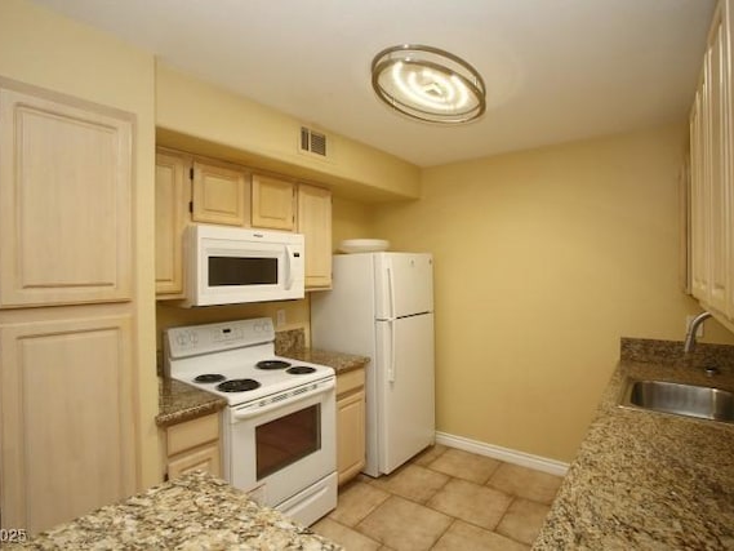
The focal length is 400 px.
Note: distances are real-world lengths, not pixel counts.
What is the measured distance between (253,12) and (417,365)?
8.28 feet

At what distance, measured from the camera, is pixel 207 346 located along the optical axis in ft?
8.05

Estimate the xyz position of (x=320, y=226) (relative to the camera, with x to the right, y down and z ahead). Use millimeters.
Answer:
(-341, -359, 2952)

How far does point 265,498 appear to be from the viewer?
2.06 metres

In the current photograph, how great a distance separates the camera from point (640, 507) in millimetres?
1029

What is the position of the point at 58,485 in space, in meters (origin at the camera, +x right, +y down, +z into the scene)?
(-1.10, 0.75, 1.43)

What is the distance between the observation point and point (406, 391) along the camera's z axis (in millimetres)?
3069

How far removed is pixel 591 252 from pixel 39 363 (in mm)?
3081

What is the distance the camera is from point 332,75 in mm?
1895

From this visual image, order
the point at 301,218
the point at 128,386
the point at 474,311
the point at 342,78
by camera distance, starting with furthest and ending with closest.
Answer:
1. the point at 474,311
2. the point at 301,218
3. the point at 342,78
4. the point at 128,386

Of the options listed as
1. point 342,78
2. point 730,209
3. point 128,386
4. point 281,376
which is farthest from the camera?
point 281,376

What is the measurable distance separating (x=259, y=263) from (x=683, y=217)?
2393 millimetres

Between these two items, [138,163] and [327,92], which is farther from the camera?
[327,92]

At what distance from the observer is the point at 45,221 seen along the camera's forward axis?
4.62 feet

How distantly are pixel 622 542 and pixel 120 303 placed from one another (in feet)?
5.84

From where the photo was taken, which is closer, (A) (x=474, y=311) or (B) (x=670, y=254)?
(B) (x=670, y=254)

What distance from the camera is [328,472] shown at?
2447mm

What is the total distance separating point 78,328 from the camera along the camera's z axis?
4.90 feet

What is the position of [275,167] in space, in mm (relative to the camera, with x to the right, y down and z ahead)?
(-565, -668, 2480)

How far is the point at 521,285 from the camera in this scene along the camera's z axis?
3094 millimetres

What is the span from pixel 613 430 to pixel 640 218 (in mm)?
1705

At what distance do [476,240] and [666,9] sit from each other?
2.00 meters

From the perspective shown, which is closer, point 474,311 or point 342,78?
point 342,78
